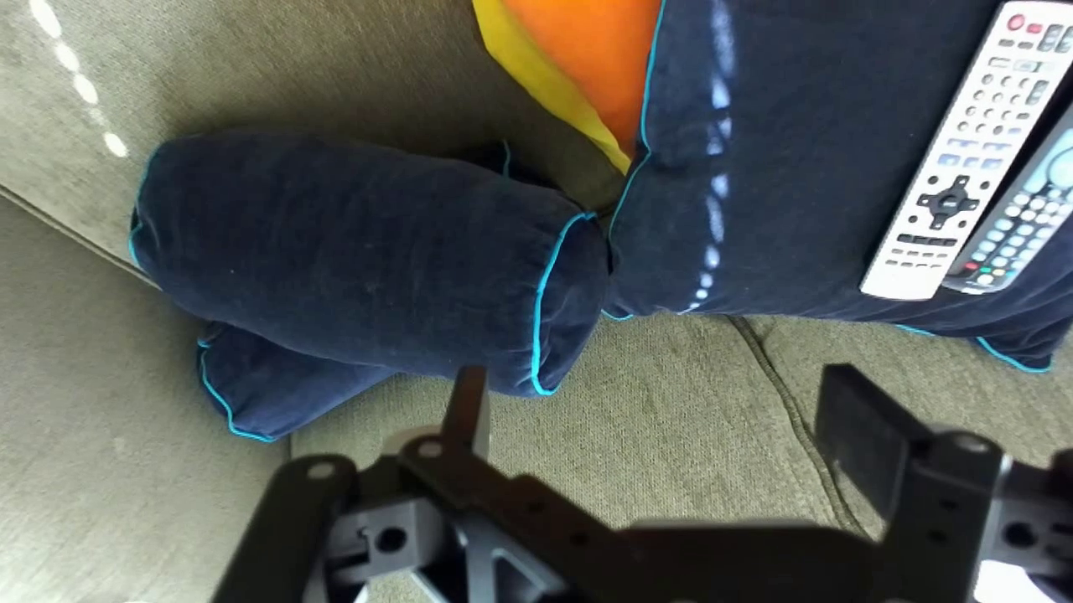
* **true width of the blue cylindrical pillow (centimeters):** 18
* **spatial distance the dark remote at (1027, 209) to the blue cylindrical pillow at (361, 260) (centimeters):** 45
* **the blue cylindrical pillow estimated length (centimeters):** 41
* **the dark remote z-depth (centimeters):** 39
